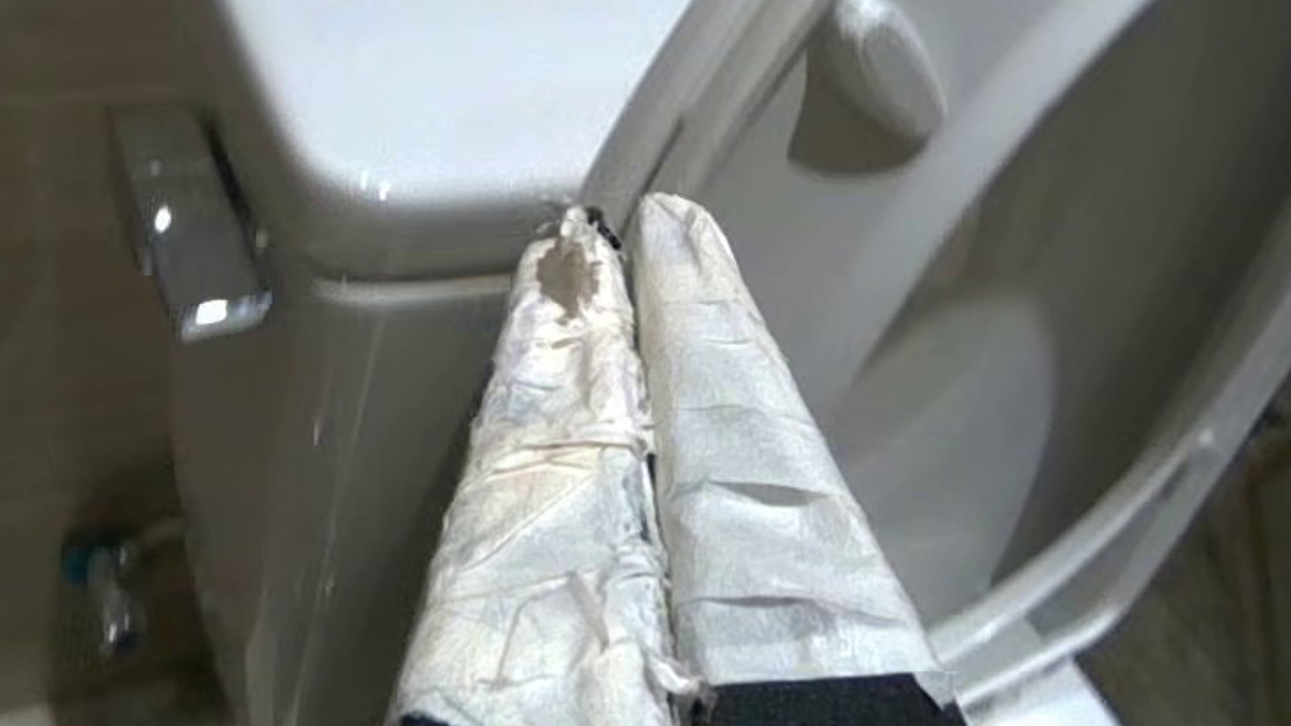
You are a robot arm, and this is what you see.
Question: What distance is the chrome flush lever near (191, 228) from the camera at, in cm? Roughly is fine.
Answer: 29 cm.

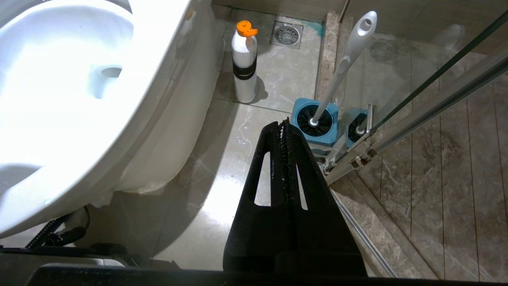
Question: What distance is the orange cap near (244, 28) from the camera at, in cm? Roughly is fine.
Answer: 51 cm.

